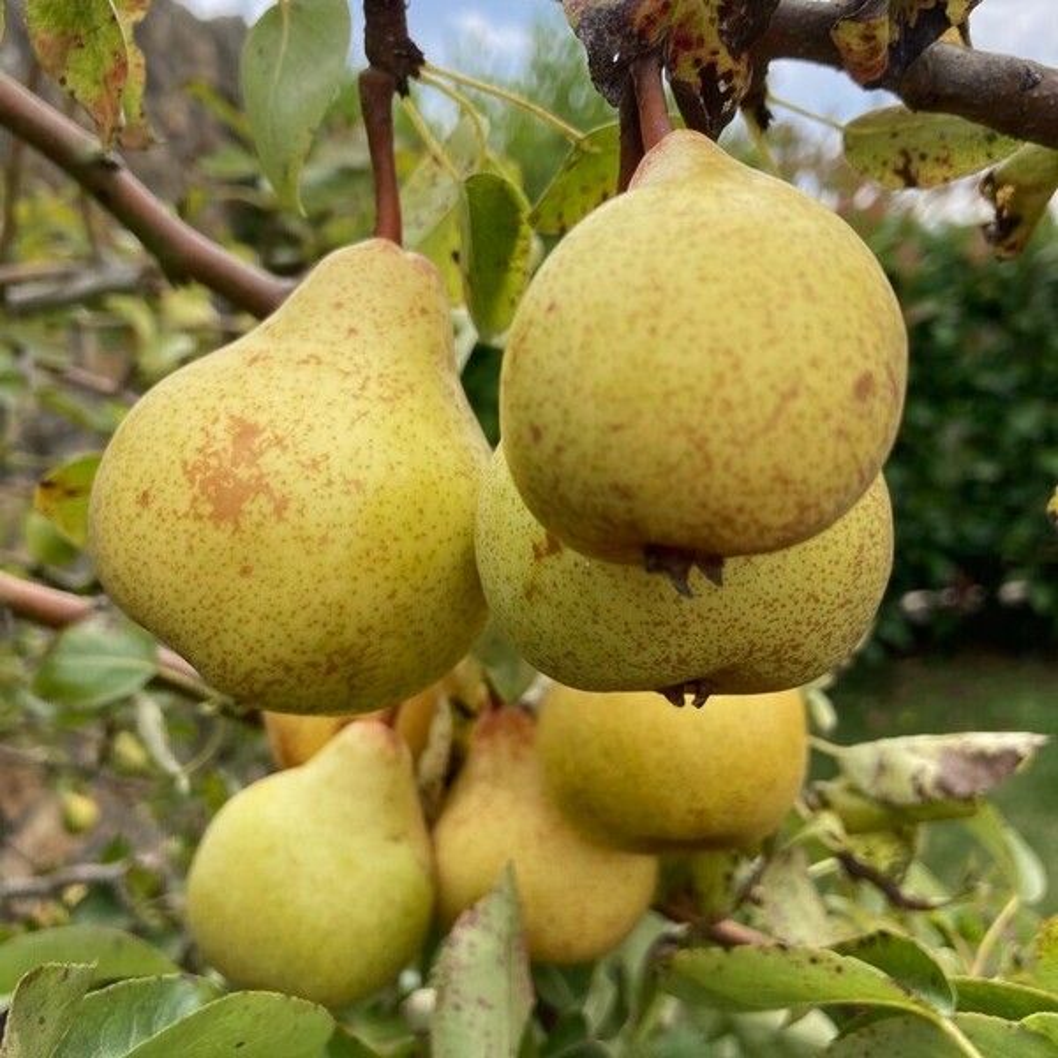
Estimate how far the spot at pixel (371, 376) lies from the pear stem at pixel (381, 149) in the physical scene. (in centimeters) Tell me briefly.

approx 6.3 cm

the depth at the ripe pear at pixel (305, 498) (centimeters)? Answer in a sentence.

That's 39.7 cm.

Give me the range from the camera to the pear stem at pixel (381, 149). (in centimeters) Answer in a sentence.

That's 46.3 cm.

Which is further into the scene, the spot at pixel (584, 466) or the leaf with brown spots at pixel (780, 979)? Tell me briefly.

the leaf with brown spots at pixel (780, 979)

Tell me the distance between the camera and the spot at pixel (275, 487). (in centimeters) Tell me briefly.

Approximately 39.7 cm.

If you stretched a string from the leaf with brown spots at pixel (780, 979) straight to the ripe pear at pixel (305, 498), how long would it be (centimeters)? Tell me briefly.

~14.0 cm

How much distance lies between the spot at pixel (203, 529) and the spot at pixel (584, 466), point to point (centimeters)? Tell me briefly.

10.2 cm or so.

